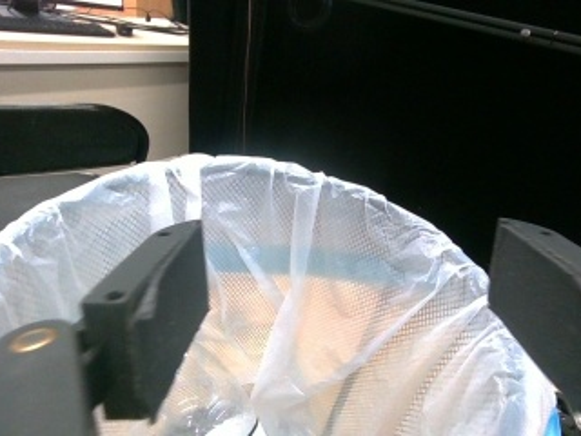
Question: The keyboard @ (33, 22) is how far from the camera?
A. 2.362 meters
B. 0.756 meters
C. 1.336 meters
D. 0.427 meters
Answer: C

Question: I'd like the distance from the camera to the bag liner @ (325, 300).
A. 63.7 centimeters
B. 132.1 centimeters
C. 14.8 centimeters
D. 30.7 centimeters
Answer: D

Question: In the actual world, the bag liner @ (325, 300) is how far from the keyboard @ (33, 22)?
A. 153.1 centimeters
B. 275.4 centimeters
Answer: A

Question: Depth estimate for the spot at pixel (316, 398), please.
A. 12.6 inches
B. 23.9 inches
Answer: A

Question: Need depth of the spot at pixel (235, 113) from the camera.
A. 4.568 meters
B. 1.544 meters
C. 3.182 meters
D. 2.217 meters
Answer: B

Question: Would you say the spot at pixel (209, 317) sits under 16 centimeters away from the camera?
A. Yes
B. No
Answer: B

